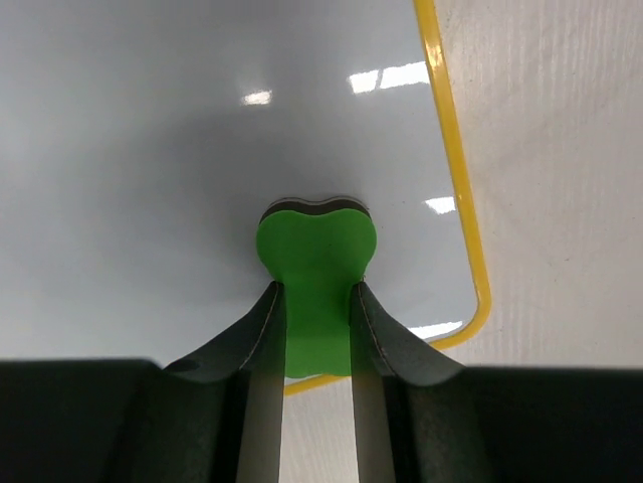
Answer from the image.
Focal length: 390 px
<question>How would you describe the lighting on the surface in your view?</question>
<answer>Soft and fairly dim, with bright reflections</answer>
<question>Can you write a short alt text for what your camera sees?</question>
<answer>A gripper's dark jaws close around a green object with a dark layer on a shiny white board edged in yellow.</answer>
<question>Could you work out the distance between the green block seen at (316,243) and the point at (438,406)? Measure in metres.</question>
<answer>The direct distance between the green block seen at (316,243) and the point at (438,406) works out to 0.090 m.</answer>
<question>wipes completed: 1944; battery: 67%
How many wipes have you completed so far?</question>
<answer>I have completed 1944 wipes.</answer>
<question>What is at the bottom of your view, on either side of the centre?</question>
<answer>Dark gripper jaws</answer>
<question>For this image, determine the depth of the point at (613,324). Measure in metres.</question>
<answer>The distance from the camera to the point at (613,324) is 0.177 m.</answer>
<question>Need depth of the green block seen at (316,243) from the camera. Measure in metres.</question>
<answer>In camera coordinates, the green block seen at (316,243) has a depth of 0.130 m.</answer>
